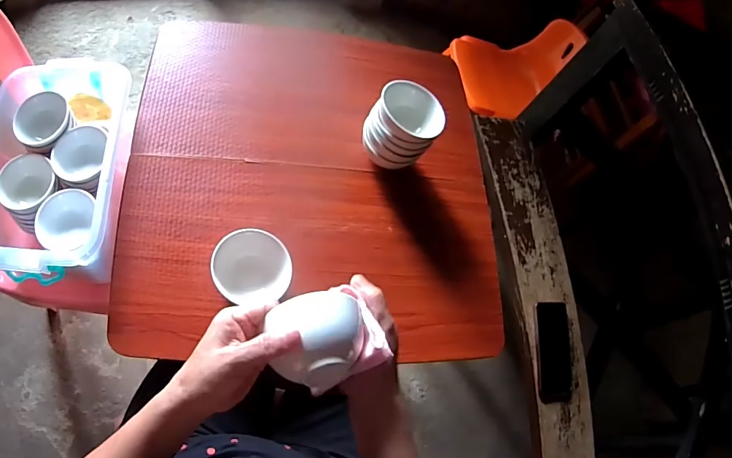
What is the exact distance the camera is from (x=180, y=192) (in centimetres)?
59.8

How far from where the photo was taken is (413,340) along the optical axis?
624 millimetres

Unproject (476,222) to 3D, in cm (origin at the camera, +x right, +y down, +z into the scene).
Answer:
(18.7, -1.0, 73.8)

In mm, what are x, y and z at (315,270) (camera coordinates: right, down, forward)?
(-72, 58, 630)

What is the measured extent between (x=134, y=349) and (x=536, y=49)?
4.547 ft

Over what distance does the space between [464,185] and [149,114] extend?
1.730 ft

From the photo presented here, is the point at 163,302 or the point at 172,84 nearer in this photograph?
the point at 163,302

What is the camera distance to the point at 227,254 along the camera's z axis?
22.06 inches

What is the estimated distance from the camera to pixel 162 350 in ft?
1.682

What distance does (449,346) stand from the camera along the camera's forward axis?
2.086 ft

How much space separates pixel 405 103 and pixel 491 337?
373 millimetres

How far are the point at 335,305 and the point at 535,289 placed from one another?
0.510 m

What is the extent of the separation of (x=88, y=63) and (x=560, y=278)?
91.1 centimetres

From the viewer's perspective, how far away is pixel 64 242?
51.5 centimetres

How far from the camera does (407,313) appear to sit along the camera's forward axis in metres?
0.655

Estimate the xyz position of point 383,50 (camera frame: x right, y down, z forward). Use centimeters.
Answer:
(4.1, -35.1, 84.0)

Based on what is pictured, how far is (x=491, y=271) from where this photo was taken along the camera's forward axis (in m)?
0.713

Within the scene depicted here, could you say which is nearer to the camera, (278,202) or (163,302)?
(163,302)

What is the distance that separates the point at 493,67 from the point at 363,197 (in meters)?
0.922

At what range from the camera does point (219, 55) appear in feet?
2.290
